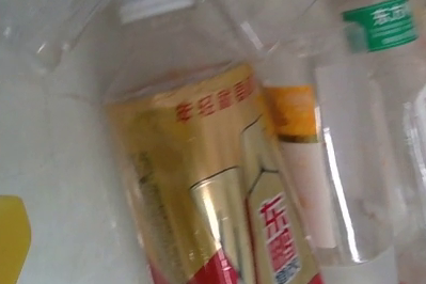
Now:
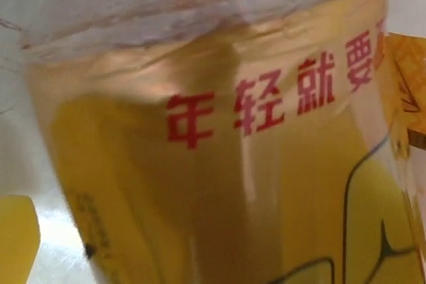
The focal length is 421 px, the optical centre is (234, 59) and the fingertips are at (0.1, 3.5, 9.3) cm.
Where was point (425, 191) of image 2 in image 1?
[298, 165]
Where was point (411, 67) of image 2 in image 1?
[281, 102]
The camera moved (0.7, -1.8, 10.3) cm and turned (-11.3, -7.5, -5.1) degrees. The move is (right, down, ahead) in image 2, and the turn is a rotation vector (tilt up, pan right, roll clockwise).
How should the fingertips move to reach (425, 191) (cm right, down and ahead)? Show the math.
In image 1: (298, 165)
Lens distortion: small
With the camera's turn undone = (298, 165) rotated by (11.3, 7.5, 5.1) degrees = (347, 89)
Parallax in y = 89 - 191 = -102 px
Pixels from centre = 89 - 59 = 30 px
Depth = (focal length · move down - pixels from centre · move ahead) / parallax = (421 · (-1.8) - 30 · 10.3) / (-102) = (-757.8 - 309) / (-102) = -1066.8 / (-102) = 10.5 cm
Right of the camera = (x - centre x) · depth / focal length = (425 - 234) · 10.5 / 421 = 4.8 cm
Down from the camera = (y - centre y) · depth / focal length = (191 - 59) · 10.5 / 421 = 3.3 cm
Offset = (right, down, depth) - fingertips = (4.8, 3.3, 10.5) - (0.1, 3.5, 9.3) = (4.7, -0.2, 1.2) cm
Is that point where the fingertips would close? maybe
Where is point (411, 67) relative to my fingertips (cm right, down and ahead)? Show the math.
In image 1: (281, 102)
Lens distortion: small
With the camera's turn undone = (281, 102) rotated by (11.3, 7.5, 5.1) degrees = (338, 25)
Parallax in x = 338 - 411 = -73 px
Pixels from centre = 338 - 234 = 104 px
Depth = (focal length · move right - pixels from centre · move ahead) / parallax = (421 · 0.7 - 104 · 10.3) / (-73) = (294.7 - 1071.2) / (-73) = -776.5 / (-73) = 10.6 cm
Right of the camera = (x - centre x) · depth / focal length = (411 - 234) · 10.6 / 421 = 4.5 cm
Down from the camera = (y - centre y) · depth / focal length = (67 - 59) · 10.6 / 421 = 0.2 cm
Offset = (right, down, depth) - fingertips = (4.5, 0.2, 10.6) - (0.1, 3.5, 9.3) = (4.4, -3.3, 1.3) cm
Is that point where the fingertips would close? no
